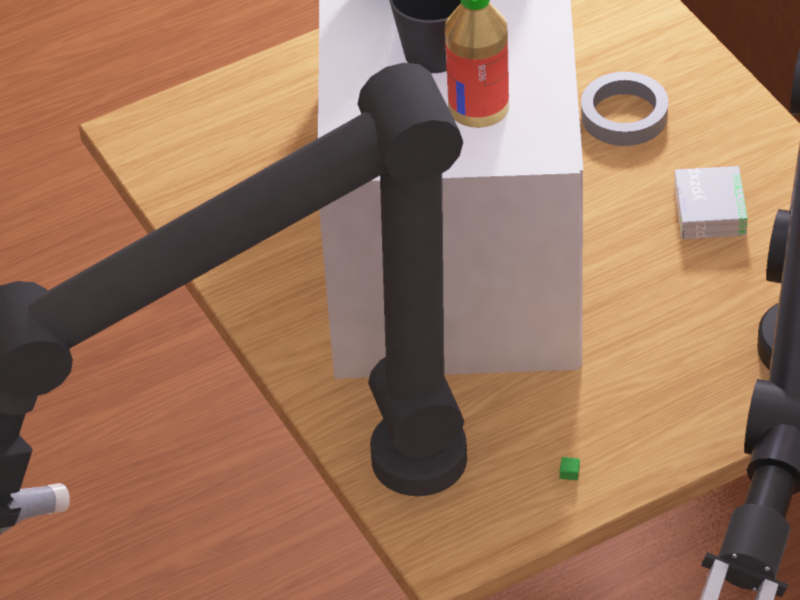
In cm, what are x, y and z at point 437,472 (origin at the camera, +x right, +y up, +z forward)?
(4.0, -18.3, 313.4)

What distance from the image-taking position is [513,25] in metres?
3.208

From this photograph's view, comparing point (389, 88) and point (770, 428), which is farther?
point (770, 428)

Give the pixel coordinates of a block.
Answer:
(569, 468)

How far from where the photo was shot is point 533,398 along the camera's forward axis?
3.244 metres

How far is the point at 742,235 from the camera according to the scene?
339.8 centimetres

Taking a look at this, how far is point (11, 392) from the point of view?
2.905 meters

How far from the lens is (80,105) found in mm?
4532

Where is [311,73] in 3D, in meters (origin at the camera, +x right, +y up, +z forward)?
(-0.108, 0.277, 3.620)

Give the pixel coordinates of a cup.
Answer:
(423, 30)

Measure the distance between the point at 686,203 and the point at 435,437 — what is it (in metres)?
0.489

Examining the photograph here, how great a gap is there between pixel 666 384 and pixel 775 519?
353 millimetres

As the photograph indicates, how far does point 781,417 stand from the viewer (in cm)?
299.7

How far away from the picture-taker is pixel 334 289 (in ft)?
10.405

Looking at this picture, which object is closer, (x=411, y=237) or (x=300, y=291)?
(x=411, y=237)

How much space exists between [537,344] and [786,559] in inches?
30.95

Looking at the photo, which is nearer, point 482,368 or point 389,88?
point 389,88

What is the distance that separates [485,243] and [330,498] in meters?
0.936

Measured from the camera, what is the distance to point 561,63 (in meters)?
3.163
